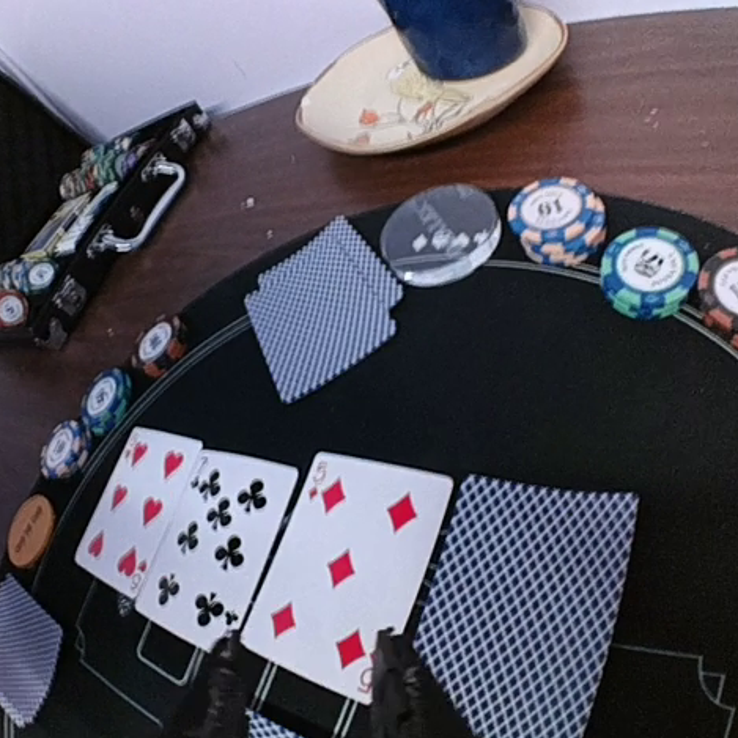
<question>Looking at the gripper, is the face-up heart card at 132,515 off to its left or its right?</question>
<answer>left</answer>
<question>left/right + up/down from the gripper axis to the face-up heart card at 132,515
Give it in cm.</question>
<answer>left 9 centimetres, down 8 centimetres</answer>
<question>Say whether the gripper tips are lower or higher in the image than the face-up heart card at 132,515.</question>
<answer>lower</answer>
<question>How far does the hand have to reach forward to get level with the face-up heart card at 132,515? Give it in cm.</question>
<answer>14 centimetres</answer>
